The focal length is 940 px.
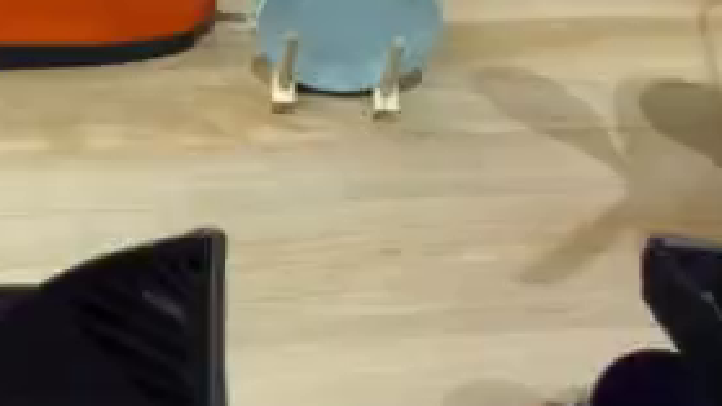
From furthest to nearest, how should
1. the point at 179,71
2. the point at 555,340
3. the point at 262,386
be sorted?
1. the point at 179,71
2. the point at 555,340
3. the point at 262,386

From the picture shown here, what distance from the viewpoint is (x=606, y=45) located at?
0.688 m

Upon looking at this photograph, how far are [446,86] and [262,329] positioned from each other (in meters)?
0.214

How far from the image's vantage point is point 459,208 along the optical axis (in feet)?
2.027

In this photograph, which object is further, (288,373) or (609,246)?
(609,246)

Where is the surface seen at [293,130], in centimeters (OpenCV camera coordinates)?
(-4.5, -4.8, 62.4)

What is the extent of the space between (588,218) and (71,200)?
0.330 meters

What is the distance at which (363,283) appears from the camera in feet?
1.922

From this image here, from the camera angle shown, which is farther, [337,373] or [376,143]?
[376,143]

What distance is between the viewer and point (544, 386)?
577 mm

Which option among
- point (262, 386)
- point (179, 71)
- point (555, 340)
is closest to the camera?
point (262, 386)

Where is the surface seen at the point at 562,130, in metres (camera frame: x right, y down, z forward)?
(0.132, -0.049, 0.654)

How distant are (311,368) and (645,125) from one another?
284 mm

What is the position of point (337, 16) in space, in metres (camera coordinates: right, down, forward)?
(-0.015, -0.113, 0.572)

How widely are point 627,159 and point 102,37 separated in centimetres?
35.5

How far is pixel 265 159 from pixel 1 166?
0.561 feet

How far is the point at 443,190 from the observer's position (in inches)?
24.47

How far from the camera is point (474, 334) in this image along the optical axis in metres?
0.583

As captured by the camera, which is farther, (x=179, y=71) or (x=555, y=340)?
(x=179, y=71)

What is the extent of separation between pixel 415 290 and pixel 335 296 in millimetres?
50

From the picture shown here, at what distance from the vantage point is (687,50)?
0.695m

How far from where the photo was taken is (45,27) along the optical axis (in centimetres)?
58.5

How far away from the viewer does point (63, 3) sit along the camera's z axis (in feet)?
1.893
